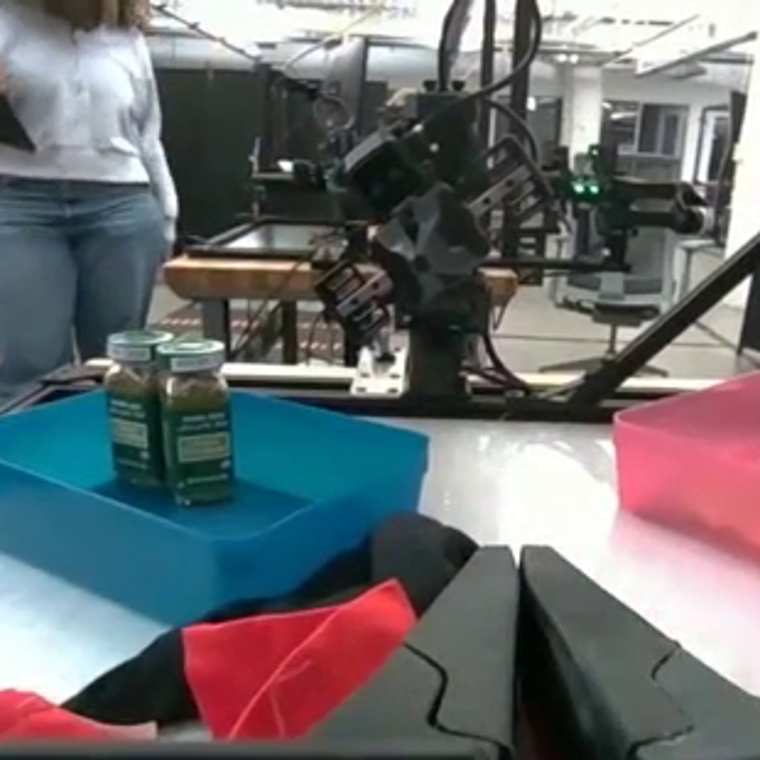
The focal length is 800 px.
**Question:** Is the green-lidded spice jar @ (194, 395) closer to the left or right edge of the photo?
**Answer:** Left.

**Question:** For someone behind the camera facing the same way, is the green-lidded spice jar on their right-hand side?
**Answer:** No.

